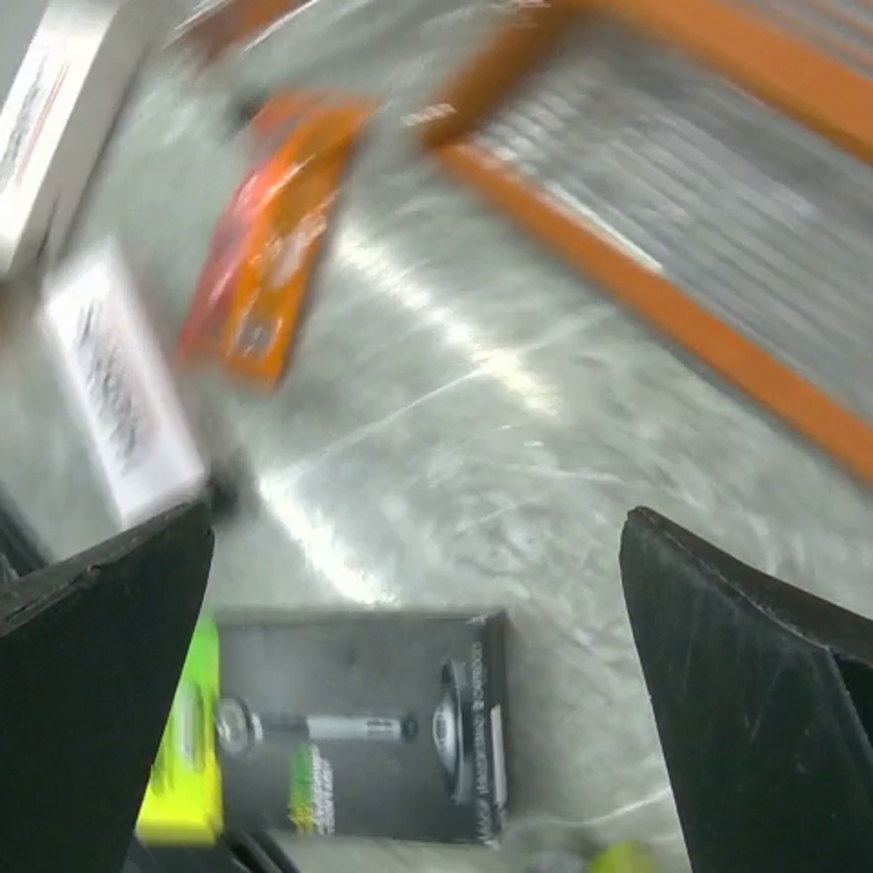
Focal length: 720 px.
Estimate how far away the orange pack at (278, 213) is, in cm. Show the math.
Real span ≈ 18.0 cm
Opposite edges: (227, 368), (318, 96)
Apparent span = √((318 − 227)² + (368 − 96)²) = 287 px
Depth = focal length × real span ÷ apparent span = 720 × 18.0 ÷ 287 = 45.2 cm
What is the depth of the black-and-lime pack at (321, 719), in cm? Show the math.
Real span ≈ 9.7 cm
Opposite edges: (321, 614), (323, 834)
Apparent span = √((323 − 321)² + (834 − 614)²) = 220 px
Depth = focal length × real span ÷ apparent span = 720 × 9.7 ÷ 220 = 31.7 cm
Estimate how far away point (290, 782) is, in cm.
32.6
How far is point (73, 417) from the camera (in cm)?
45.3
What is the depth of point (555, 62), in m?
0.415
